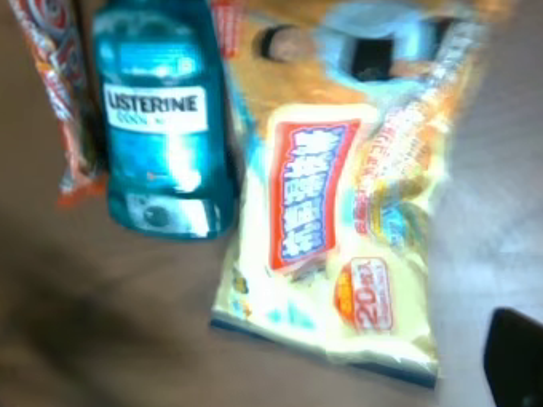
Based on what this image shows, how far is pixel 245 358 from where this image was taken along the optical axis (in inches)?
15.94

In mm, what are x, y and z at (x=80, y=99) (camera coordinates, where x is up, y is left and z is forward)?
(60, 110, 287)

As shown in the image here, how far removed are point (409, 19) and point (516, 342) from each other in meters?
0.163

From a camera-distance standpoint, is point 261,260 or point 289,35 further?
point 261,260

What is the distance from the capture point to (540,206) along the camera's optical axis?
11.67 inches

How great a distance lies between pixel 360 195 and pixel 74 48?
0.177 m

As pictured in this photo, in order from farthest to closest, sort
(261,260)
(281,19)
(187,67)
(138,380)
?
1. (138,380)
2. (261,260)
3. (187,67)
4. (281,19)

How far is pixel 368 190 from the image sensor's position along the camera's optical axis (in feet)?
0.877

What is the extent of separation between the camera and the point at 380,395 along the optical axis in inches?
15.50

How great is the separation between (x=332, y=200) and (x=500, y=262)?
0.391 feet

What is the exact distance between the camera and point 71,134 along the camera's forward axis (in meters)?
0.289

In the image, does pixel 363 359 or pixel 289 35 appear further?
pixel 363 359

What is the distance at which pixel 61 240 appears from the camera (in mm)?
383

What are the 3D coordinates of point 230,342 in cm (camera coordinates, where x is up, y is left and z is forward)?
(-10.6, 3.2, 39.9)

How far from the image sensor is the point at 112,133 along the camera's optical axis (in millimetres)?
288

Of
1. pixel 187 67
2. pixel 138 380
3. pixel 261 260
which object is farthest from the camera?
pixel 138 380

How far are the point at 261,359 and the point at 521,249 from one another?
0.652 feet

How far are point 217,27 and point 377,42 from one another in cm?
7.3

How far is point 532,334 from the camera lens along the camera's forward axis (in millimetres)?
89

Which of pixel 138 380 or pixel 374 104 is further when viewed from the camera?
pixel 138 380

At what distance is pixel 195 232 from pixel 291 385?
6.65 inches

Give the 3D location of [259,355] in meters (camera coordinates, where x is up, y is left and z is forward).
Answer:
(-0.115, 0.010, 0.400)

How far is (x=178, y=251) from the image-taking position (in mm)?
365
